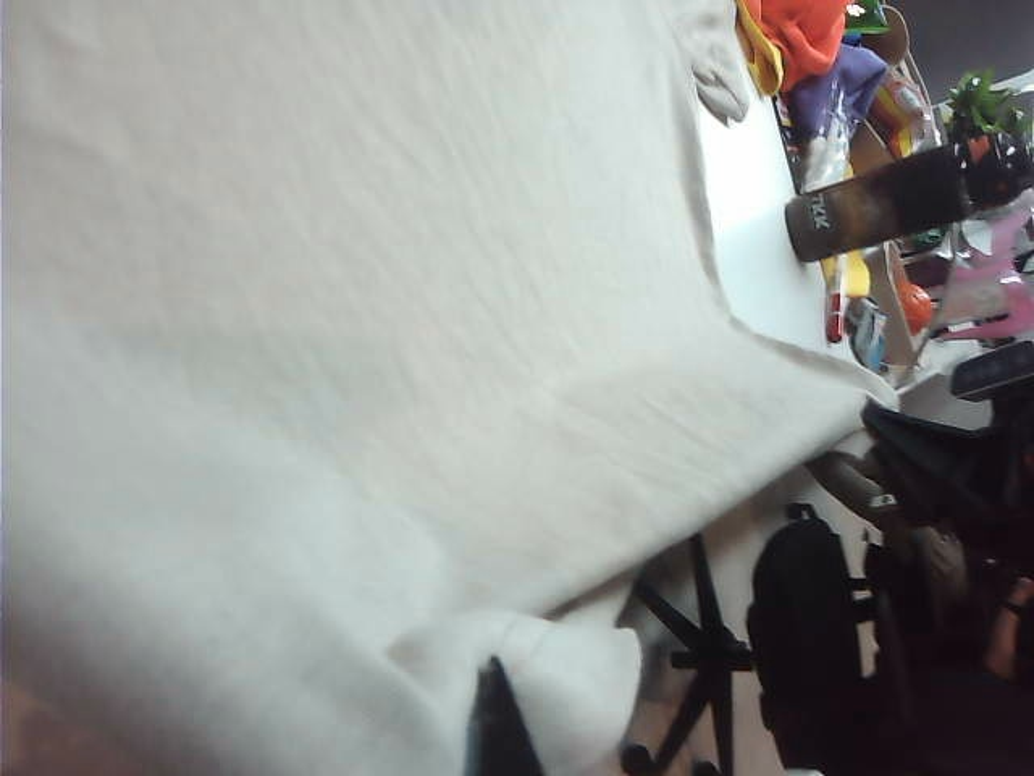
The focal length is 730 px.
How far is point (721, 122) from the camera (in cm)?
61.9
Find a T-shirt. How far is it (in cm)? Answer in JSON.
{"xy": [325, 325], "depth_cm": 22.2}
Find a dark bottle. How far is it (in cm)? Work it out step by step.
Position in the image: (891, 204)
Edges: (899, 161), (922, 232)
Span in the image = √((922 − 899)² + (232 − 161)²) = 75 px
True span ≈ 6.8 cm
Depth = focal length × true span / span in the image = 730 × 6.8 / 75 = 66.2 cm
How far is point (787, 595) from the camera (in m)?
1.456
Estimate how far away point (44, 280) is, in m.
0.161
